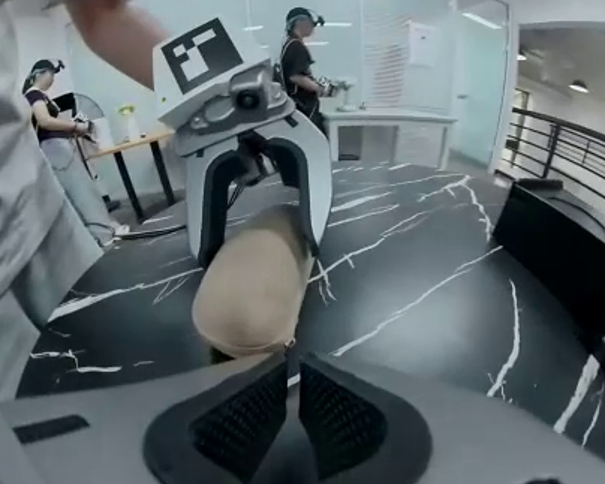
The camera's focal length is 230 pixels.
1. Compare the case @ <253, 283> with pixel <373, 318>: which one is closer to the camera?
case @ <253, 283>
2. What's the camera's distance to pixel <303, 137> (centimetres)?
16.2
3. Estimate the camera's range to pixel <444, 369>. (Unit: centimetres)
12.9
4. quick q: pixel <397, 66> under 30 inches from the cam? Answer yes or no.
No
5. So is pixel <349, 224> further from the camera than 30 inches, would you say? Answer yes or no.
No
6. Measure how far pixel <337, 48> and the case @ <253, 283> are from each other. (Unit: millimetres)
2660
